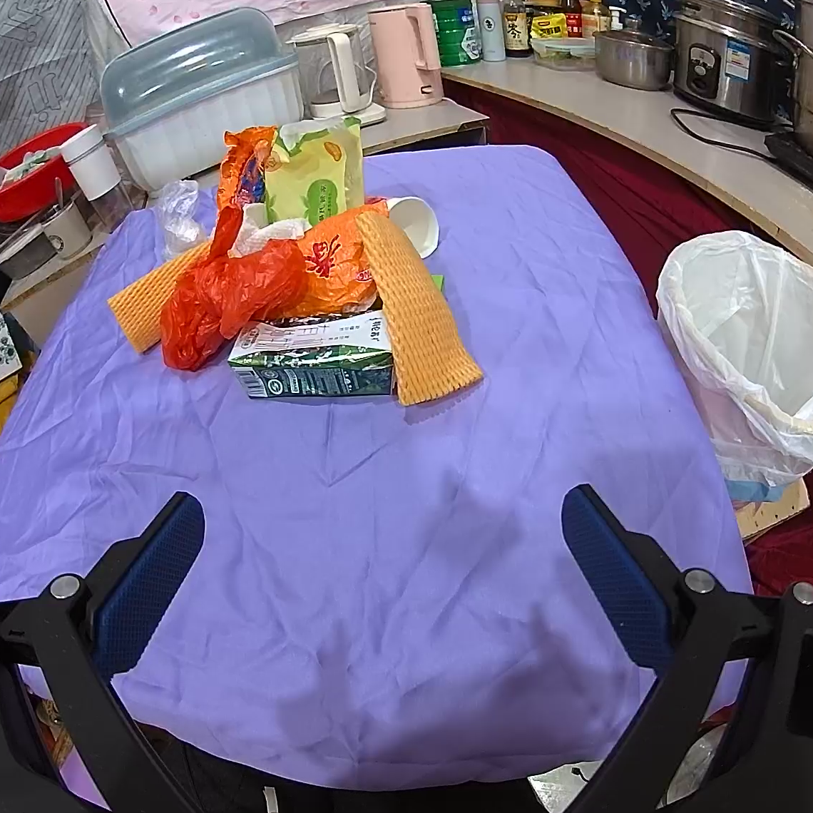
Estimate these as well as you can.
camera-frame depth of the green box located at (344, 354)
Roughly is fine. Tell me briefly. Close to 29 centimeters.
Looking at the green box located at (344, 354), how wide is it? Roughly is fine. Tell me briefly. Probably around 5 centimeters.
